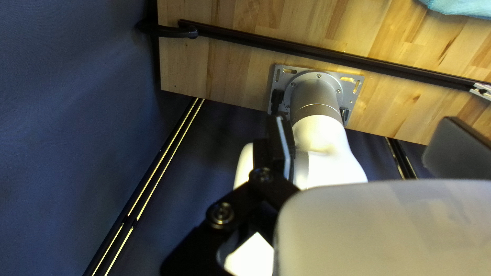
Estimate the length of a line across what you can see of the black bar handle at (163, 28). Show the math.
True size ≈ 11.9 cm
Edges: (136, 25), (198, 34)
Apparent size = √((198 - 136)² + (34 - 25)²) = 63 px
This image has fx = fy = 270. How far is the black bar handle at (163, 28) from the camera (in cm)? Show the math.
Distance = focal length × true size / apparent size = 270 × 11.9 / 63 = 51.0 cm
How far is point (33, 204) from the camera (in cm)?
36.7
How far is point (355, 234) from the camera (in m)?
0.065
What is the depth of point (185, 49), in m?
0.572
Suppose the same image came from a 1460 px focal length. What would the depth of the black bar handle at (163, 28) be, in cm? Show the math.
Distance = focal length × true size / apparent size = 1460 × 11.9 / 63 = 275.8 cm
